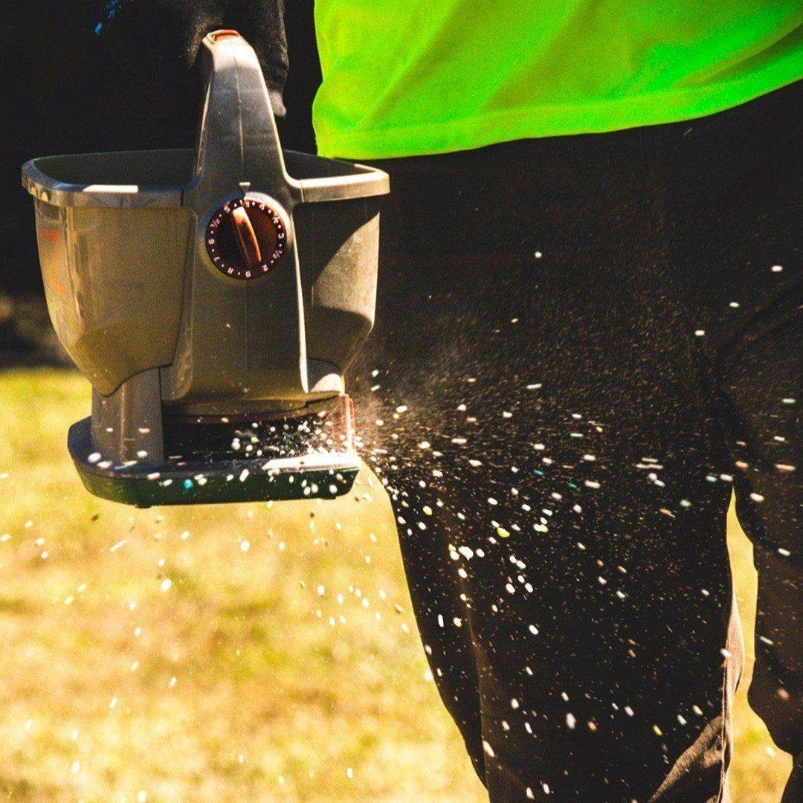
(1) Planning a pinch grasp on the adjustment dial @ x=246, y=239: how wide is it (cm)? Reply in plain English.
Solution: The estimated width of the adjustment dial @ x=246, y=239 is 4.9cm.
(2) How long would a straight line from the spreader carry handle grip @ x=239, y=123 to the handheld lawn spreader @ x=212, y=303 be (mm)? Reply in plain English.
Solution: The Euclidean distance from the spreader carry handle grip @ x=239, y=123 to the handheld lawn spreader @ x=212, y=303 measures 108mm.
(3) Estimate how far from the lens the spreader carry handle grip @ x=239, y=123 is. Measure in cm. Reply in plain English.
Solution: The distance from the camera to the spreader carry handle grip @ x=239, y=123 is 108.5cm.
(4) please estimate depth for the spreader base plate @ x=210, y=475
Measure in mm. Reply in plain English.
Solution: The spreader base plate @ x=210, y=475 sits 1136mm from the camera.
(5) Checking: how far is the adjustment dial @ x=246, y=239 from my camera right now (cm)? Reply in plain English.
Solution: From the lens, the adjustment dial @ x=246, y=239 is about 107.5cm away.
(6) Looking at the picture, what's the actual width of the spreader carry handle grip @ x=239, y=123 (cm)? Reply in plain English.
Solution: Edge to edge, the spreader carry handle grip @ x=239, y=123 spans 4.3cm.
